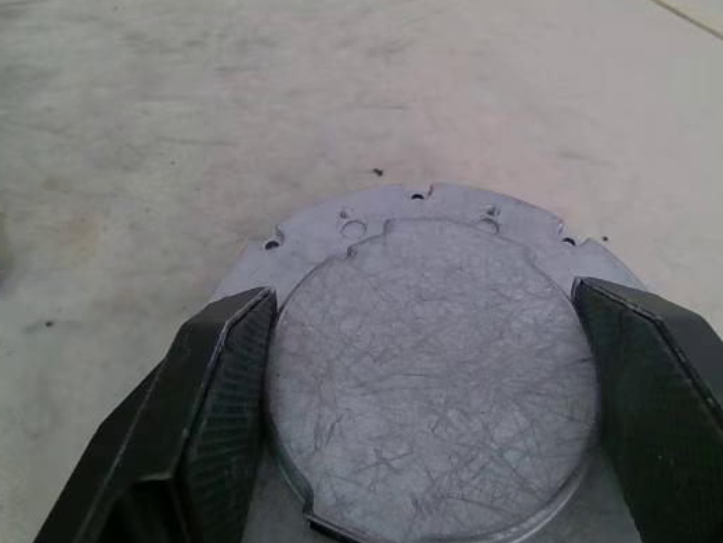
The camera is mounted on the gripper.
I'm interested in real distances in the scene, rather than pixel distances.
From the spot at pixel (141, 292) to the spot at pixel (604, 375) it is 10cm.
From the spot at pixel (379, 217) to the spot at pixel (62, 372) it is 7cm.
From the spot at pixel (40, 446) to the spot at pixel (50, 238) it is 5cm.
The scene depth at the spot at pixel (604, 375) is 9cm.
